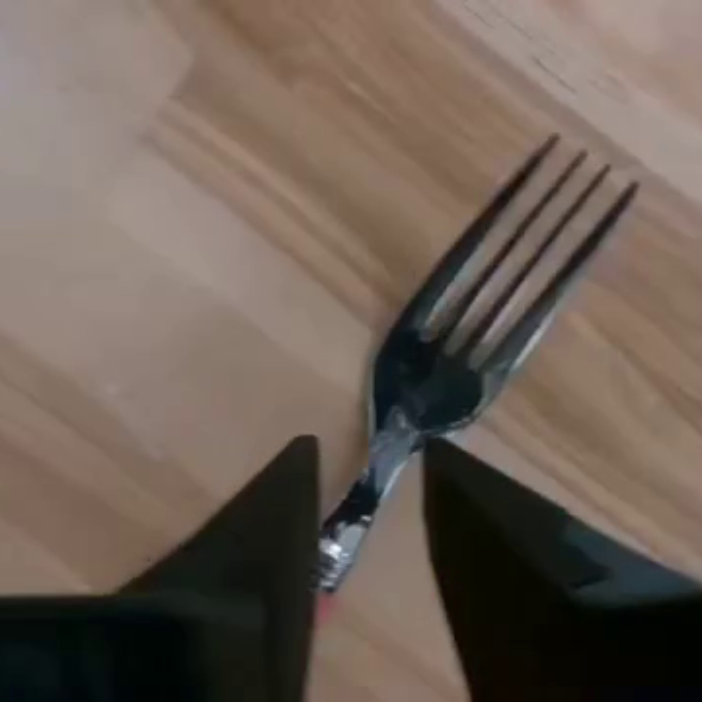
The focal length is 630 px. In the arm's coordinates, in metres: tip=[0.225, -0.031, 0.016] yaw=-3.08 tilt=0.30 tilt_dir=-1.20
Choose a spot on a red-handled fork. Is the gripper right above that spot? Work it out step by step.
Red-handled fork: at (465, 334)
Going straight down, the gripper lands at: (378, 426)
Gap right in the picture ≈ 0.018 m
Gap up in the picture ≈ 0.021 m
Picture right, in the arm's axes = (cos(yaw), sin(yaw)) = (cos(-3.08), sin(-3.08)) = (-0.998, -0.062)
Picture up, in the arm's axes = (-sin(yaw), cos(yaw)) = (0.062, -0.998)
Move = gap right × picture right + gap up × picture up = 0.018 × (-0.998, -0.062) + 0.021 × (0.062, -0.998) = (-0.017, -0.022) m
Target = tip + move = (0.225, -0.031) + (-0.017, -0.022) = (0.208, -0.053) m
Distance to move = √((-0.017)² + (-0.022)²) = 0.028 m
Lined up (within 0.02 m)? 0.028 ≥ 0.02, so no
